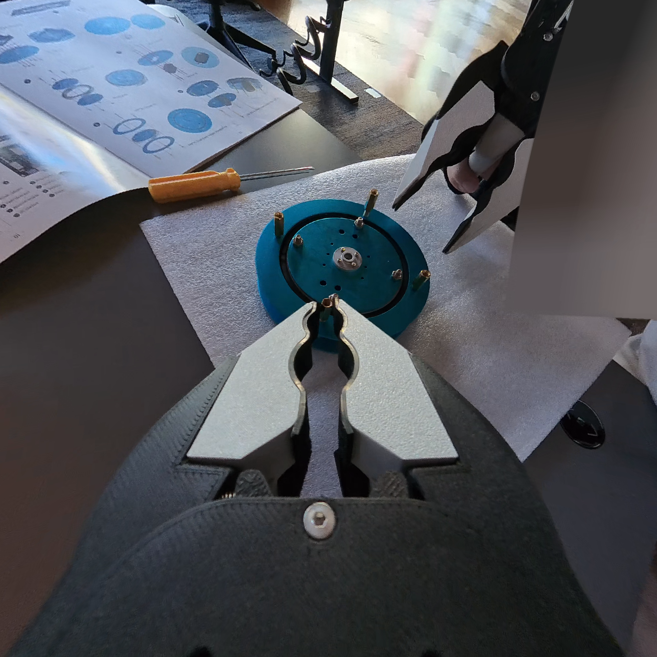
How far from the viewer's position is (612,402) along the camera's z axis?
0.676 ft

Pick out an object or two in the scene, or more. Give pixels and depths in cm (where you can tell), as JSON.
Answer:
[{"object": "black stand", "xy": [330, 46], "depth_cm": 165.1}, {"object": "open instruction booklet", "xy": [124, 89], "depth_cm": 27.0}, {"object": "blue metal disc", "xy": [359, 265], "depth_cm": 18.6}, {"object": "brass standoff", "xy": [325, 308]}, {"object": "orange-handled screwdriver", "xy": [199, 183], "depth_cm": 22.1}]

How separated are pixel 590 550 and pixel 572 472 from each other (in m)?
0.040

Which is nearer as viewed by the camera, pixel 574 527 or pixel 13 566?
pixel 13 566

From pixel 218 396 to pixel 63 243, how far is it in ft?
0.652

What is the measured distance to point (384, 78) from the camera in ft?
6.644

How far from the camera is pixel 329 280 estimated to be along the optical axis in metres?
0.178

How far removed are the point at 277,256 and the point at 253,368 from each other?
0.106 metres

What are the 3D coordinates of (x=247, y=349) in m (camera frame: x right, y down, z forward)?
(-0.029, 0.008, 0.099)

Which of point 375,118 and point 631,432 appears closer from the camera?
point 631,432

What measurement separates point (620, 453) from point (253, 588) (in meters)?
0.259

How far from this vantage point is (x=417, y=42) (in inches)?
97.41

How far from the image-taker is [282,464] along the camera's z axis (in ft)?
0.235

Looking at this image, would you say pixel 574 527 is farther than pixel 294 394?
Yes

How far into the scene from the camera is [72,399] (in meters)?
0.147

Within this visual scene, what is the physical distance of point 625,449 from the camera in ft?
0.621

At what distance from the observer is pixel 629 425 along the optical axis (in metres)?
0.199

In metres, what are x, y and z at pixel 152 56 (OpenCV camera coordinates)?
(-0.192, -0.296, 0.301)
